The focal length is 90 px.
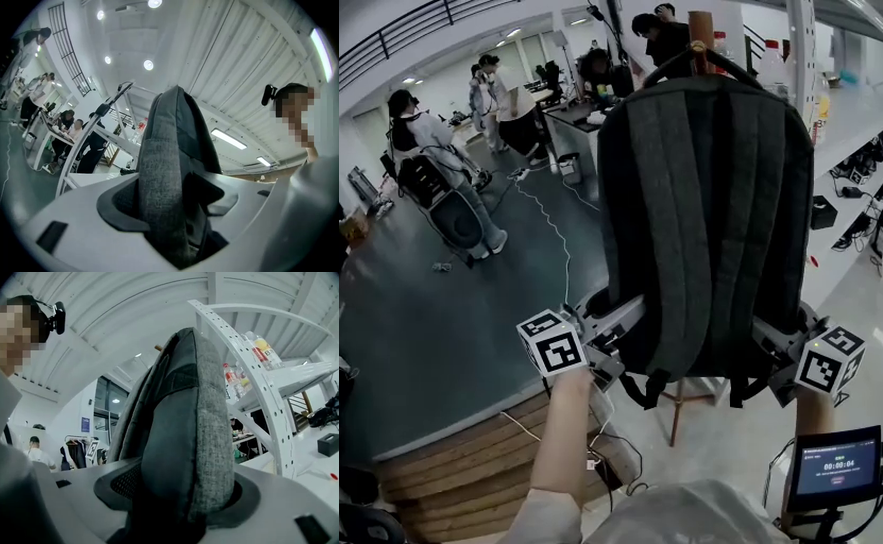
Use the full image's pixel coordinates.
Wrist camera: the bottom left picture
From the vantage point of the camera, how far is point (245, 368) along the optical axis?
17.8 cm

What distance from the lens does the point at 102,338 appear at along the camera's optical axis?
108.3cm

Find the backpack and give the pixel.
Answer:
(189,461)

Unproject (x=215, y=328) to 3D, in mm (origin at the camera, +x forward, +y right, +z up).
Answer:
(235, 146, 264)

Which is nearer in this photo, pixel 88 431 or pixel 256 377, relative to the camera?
pixel 256 377

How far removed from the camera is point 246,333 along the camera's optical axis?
22.1 cm

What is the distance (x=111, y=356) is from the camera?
124.8 cm

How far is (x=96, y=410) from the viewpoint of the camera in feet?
10.512

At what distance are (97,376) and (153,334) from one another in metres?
1.218

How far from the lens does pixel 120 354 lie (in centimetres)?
125.0

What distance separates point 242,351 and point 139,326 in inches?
58.07

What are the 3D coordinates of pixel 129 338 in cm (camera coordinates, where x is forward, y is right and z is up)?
(113.8, -59.5, 100.0)

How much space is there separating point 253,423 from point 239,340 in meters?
0.268

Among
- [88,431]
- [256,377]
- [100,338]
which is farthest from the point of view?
[88,431]

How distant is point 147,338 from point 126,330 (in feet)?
1.146

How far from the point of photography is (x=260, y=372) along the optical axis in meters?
0.155

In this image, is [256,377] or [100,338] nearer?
[256,377]

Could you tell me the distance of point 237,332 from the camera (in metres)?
0.199
